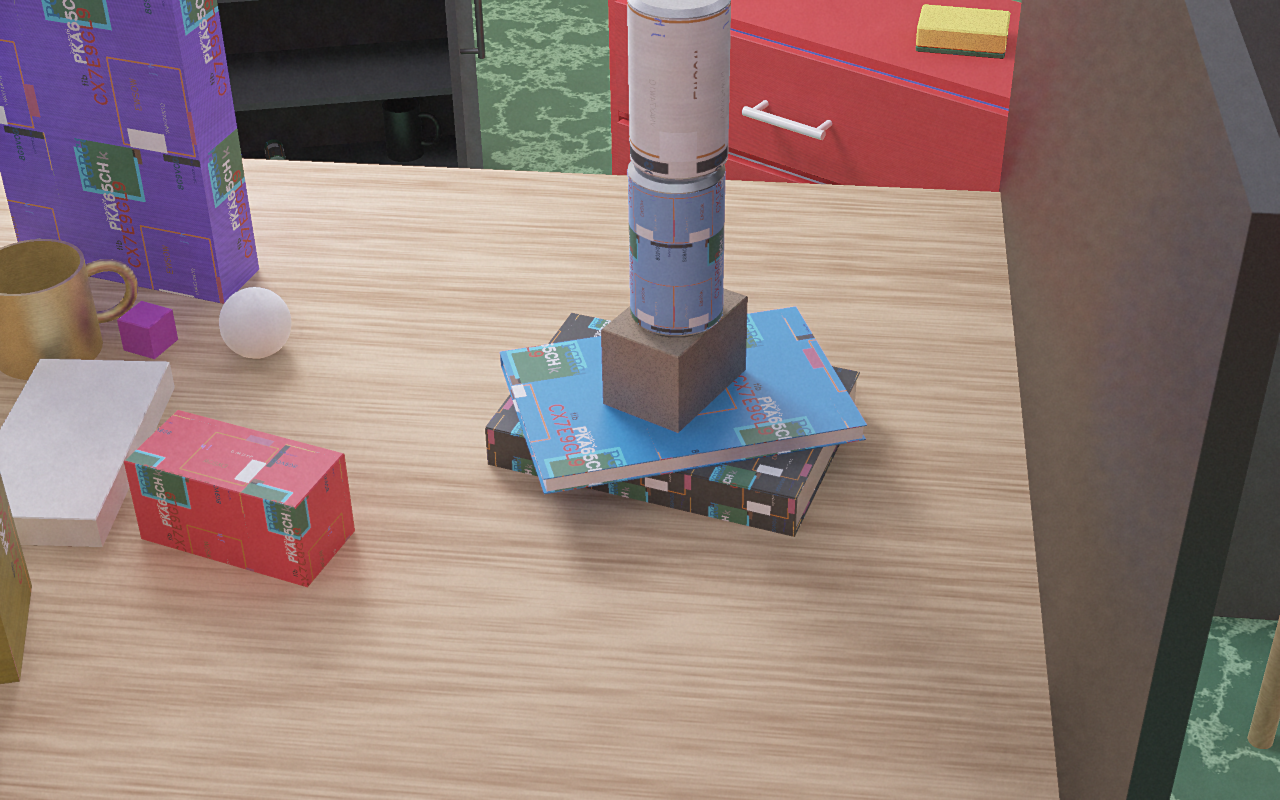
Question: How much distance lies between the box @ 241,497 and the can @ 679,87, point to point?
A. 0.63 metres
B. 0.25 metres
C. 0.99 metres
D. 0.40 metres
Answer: D. 0.40 metres

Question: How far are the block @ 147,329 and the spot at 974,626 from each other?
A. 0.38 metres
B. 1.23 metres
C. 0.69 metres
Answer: C. 0.69 metres

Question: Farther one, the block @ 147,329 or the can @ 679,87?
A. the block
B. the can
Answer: A. the block

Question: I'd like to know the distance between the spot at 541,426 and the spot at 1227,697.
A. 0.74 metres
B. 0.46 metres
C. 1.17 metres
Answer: C. 1.17 metres

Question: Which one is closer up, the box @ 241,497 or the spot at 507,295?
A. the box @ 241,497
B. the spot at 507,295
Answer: A. the box @ 241,497

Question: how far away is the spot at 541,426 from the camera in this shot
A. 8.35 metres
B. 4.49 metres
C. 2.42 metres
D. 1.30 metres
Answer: D. 1.30 metres

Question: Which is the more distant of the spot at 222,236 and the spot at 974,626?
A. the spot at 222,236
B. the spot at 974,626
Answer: A. the spot at 222,236

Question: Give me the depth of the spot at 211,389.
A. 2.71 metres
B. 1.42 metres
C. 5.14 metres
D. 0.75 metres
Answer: B. 1.42 metres

